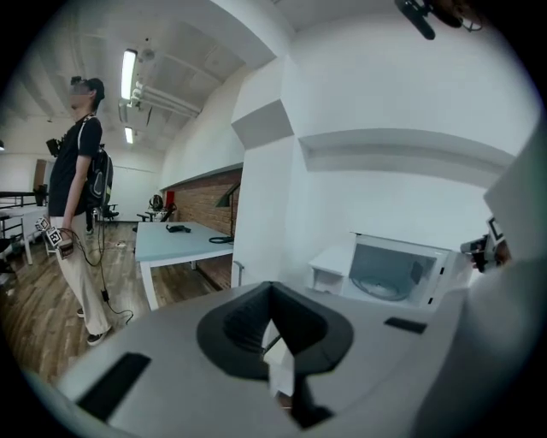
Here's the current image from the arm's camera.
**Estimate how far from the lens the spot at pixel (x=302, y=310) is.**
68 mm

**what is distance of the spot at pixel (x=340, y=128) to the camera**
504 mm

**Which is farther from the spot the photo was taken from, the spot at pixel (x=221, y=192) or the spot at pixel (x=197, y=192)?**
The spot at pixel (x=197, y=192)

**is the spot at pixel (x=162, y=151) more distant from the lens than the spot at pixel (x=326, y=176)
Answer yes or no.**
Yes

